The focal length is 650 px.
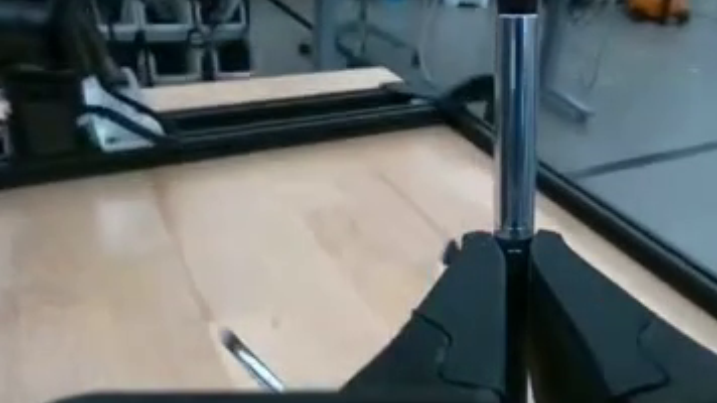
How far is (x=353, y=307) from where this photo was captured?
42.5cm

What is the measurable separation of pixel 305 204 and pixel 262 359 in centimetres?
17.0

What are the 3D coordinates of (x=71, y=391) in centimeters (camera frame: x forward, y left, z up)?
(36.8, 14.6, -9.7)

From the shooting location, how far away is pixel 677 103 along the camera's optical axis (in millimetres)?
3167

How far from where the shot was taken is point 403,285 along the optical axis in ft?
1.46

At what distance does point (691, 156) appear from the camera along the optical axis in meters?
2.65

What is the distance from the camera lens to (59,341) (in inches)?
15.43

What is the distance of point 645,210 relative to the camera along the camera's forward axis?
223.0cm

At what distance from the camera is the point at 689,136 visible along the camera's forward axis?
2819mm

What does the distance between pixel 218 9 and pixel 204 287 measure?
1.79 m

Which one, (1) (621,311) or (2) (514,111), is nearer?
(1) (621,311)

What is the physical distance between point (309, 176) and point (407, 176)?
86 mm

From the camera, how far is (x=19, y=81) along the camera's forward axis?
513 millimetres

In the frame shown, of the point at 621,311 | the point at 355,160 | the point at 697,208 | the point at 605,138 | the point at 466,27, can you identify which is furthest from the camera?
the point at 466,27

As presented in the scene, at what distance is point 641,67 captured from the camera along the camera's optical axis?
3.67m

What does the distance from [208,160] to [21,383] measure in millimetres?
259

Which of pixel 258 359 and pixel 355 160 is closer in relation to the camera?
pixel 258 359

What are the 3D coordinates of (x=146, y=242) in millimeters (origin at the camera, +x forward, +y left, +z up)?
(477, 144, -27)

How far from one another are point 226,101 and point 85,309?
30.2 centimetres

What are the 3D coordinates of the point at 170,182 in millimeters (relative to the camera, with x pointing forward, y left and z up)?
(549, 149, 17)

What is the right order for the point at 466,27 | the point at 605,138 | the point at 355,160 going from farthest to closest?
the point at 466,27, the point at 605,138, the point at 355,160

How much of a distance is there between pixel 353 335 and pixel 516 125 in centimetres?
32.1
